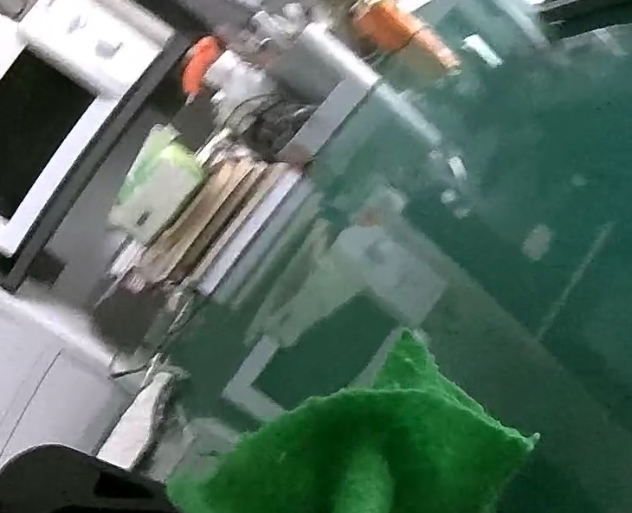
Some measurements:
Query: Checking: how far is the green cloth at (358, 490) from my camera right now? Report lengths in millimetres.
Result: I'd say 128 mm.
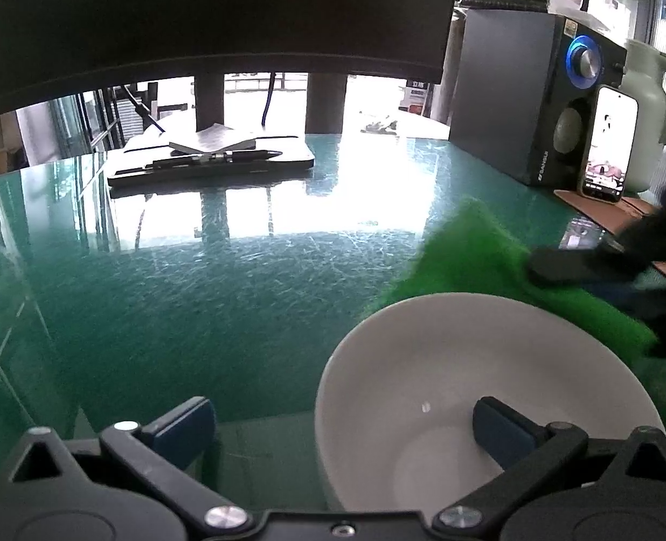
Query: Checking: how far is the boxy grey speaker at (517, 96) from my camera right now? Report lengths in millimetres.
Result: I'd say 444 mm.
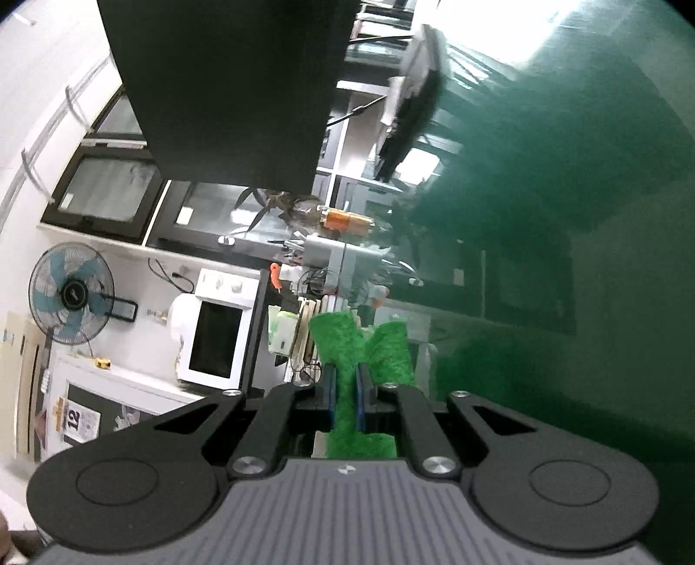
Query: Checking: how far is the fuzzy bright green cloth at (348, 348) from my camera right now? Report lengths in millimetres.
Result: I'd say 154 mm.
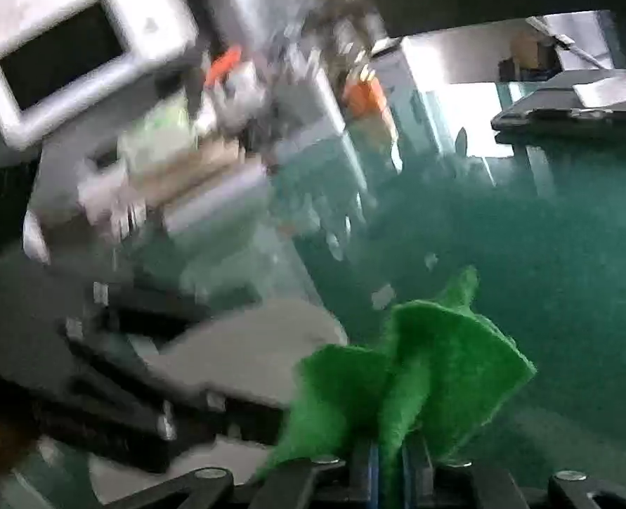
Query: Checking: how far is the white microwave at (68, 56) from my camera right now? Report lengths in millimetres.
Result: I'd say 972 mm.
